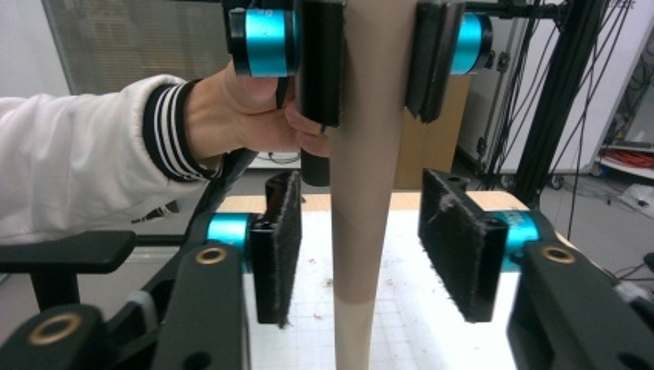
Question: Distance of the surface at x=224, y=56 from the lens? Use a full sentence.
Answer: Looking through the camera, the surface at x=224, y=56 is about 2.36 m away.

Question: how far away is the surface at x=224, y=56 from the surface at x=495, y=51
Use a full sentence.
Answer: The Euclidean distance from the surface at x=495, y=51 to the surface at x=224, y=56 measures 1.76 m.

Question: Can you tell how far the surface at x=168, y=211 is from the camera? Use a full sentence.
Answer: In camera coordinates, the surface at x=168, y=211 has a depth of 1.72 m.

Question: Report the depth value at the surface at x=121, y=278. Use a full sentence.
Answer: Relative to the camera, the surface at x=121, y=278 sits at a depth of 1.34 m.

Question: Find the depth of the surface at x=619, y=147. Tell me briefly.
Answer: The depth at the surface at x=619, y=147 is 2.23 m.

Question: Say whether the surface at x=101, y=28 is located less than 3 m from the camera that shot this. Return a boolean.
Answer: true

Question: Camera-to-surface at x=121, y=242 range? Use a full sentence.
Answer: From the lens, the surface at x=121, y=242 is about 0.50 m away.

